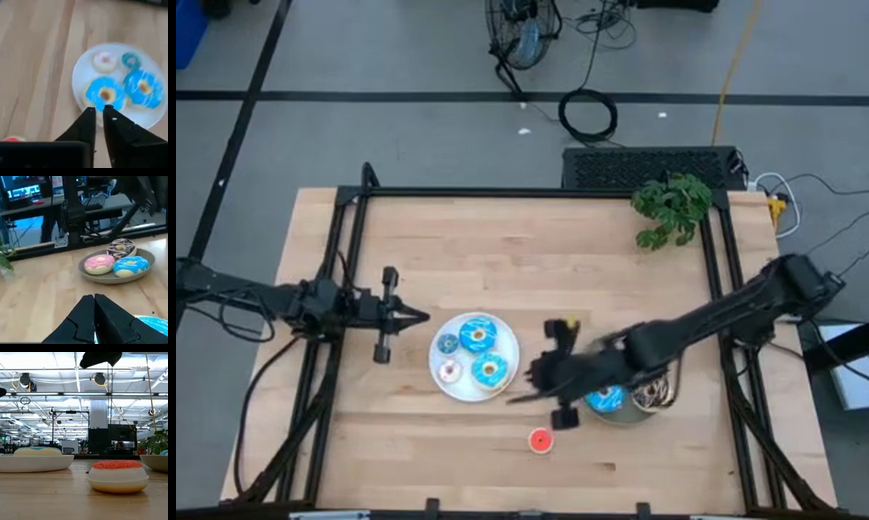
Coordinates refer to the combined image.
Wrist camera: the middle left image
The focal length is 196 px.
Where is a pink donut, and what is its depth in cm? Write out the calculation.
Location: (98, 263)
Opposite edges: (84, 268), (115, 260)
Apparent size = √((115 − 84)² + (268 − 260)²) = 32 px
Physical size ≈ 8.4 cm
Depth = focal length × physical size / apparent size = 196 × 8.4 / 32 = 51.5 cm
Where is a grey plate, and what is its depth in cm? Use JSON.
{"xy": [148, 266], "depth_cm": 45.6}
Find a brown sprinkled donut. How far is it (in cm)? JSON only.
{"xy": [121, 248], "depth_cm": 55.3}
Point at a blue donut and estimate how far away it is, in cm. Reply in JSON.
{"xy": [130, 266], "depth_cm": 45.3}
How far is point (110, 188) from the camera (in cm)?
31.0
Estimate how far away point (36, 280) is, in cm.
55.6
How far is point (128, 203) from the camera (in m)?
1.081
